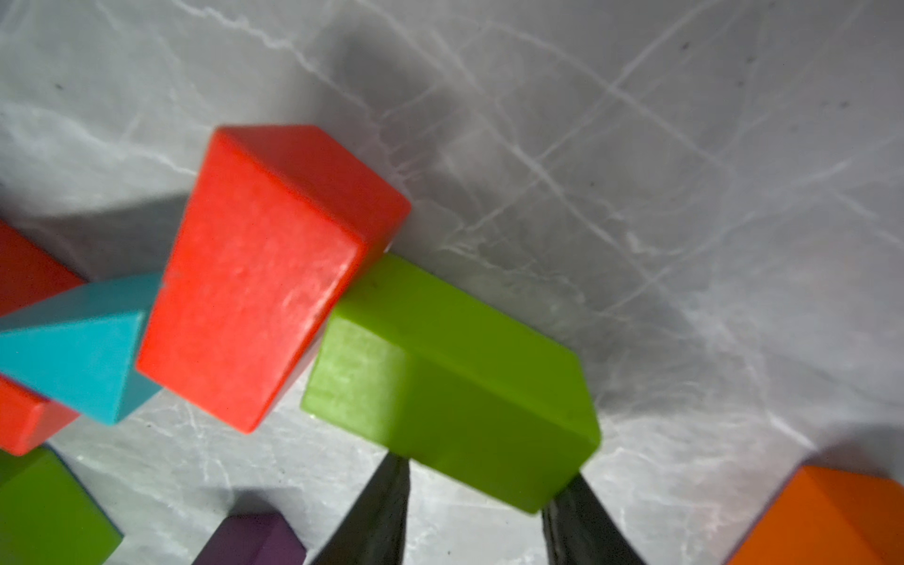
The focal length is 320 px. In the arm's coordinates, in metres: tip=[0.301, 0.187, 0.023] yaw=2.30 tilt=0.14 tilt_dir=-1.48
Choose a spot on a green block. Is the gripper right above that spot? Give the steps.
Green block: at (438, 377)
Spot straight below the gripper: (466, 420)
Offset right in the image ≈ -0.004 m
Offset up in the image ≈ 0.039 m
Image right, in the arm's axes = (cos(yaw), sin(yaw)) = (cos(2.30), sin(2.30)) = (-0.666, 0.746)
Image up, in the arm's axes = (-sin(yaw), cos(yaw)) = (-0.746, -0.666)
Move = offset right × image right + offset up × image up = -0.004 × (-0.666, 0.746) + 0.039 × (-0.746, -0.666) = (-0.026, -0.029) m
Goal = tip + move = (0.301, 0.187) + (-0.026, -0.029) = (0.275, 0.158) m
Length of the move = √((-0.026)² + (-0.029)²) = 0.039 m
Lined up (within 0.02 m)? 0.039 ≥ 0.02, so no
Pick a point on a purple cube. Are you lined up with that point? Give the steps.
Purple cube: at (252, 538)
Spot straight below the gripper: (466, 420)
Offset right in the image ≈ -0.088 m
Offset up in the image ≈ -0.062 m
Image right, in the arm's axes = (cos(yaw), sin(yaw)) = (cos(2.30), sin(2.30)) = (-0.666, 0.746)
Image up, in the arm's axes = (-sin(yaw), cos(yaw)) = (-0.746, -0.666)
Move = offset right × image right + offset up × image up = -0.088 × (-0.666, 0.746) + (-0.062) × (-0.746, -0.666) = (0.105, -0.024) m
Goal = tip + move = (0.301, 0.187) + (0.105, -0.024) = (0.406, 0.163) m
Length of the move = √(0.105² + (-0.024)²) = 0.108 m
Lined up (within 0.02 m)? 0.108 ≥ 0.02, so no
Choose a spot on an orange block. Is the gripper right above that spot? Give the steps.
Orange block: at (833, 519)
Spot straight below the gripper: (466, 420)
Offset right in the image ≈ 0.105 m
Offset up in the image ≈ -0.008 m
Image right, in the arm's axes = (cos(yaw), sin(yaw)) = (cos(2.30), sin(2.30)) = (-0.666, 0.746)
Image up, in the arm's axes = (-sin(yaw), cos(yaw)) = (-0.746, -0.666)
Move = offset right × image right + offset up × image up = 0.105 × (-0.666, 0.746) + (-0.008) × (-0.746, -0.666) = (-0.064, 0.084) m
Goal = tip + move = (0.301, 0.187) + (-0.064, 0.084) = (0.237, 0.271) m
Length of the move = √((-0.064)² + 0.084²) = 0.106 m
Lined up (within 0.02 m)? 0.106 ≥ 0.02, so no
